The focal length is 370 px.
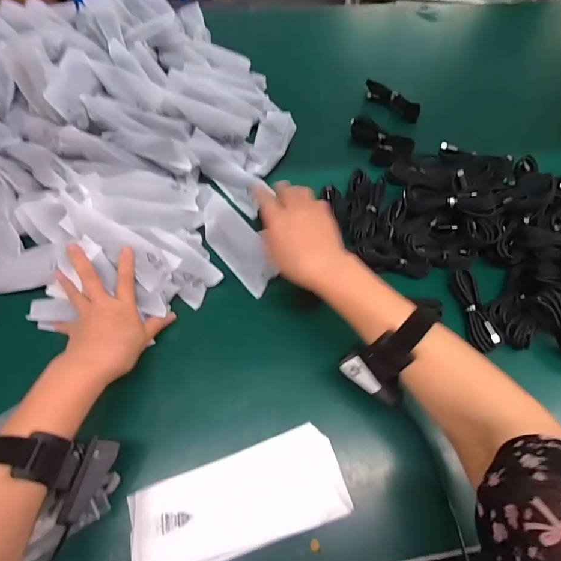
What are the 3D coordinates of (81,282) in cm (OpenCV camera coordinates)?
(-22.8, 0.3, 42.4)

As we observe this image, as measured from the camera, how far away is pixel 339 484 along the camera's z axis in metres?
0.368

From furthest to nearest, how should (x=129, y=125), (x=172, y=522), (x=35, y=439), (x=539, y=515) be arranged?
(x=129, y=125) → (x=172, y=522) → (x=35, y=439) → (x=539, y=515)

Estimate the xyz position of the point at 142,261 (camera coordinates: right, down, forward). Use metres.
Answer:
(-0.164, -0.022, 0.441)

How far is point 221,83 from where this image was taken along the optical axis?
2.032ft

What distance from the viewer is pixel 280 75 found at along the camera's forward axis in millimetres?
1826

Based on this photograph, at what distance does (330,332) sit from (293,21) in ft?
5.727

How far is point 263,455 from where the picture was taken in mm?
376

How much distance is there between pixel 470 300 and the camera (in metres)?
0.471

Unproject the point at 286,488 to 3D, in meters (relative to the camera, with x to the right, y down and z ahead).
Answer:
(0.006, 0.212, 0.365)

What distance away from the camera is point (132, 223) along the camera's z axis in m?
0.458

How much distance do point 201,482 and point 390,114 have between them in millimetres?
648

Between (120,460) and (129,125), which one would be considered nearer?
(120,460)

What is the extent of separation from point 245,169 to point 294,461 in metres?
0.406

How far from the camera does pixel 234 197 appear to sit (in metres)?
0.560

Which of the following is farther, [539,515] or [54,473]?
[54,473]

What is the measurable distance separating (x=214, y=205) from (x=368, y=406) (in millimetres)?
332

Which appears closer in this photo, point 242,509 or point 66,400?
point 66,400

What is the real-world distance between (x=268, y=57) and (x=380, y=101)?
1.314 m

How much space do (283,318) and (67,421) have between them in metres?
0.243

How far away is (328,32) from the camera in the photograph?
1.775 metres

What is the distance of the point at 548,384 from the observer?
0.447 metres

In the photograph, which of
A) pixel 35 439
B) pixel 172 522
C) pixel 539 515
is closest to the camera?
pixel 539 515
